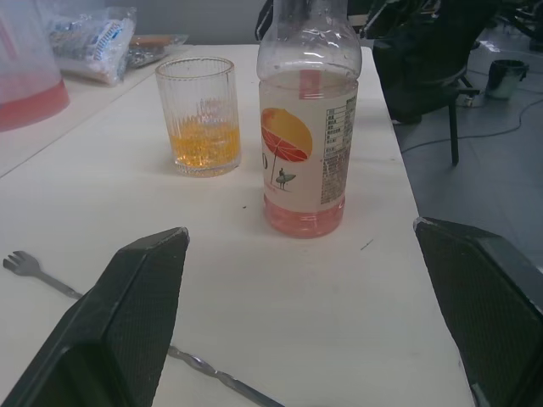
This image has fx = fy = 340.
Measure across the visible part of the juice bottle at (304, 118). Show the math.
Real size ≈ 5.6 cm
Opposite edges: (260, 118), (353, 118)
Size in pixels = 353 − 260 = 93 px
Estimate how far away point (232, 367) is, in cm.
17.0
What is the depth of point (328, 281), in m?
0.214
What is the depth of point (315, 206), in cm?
22.5
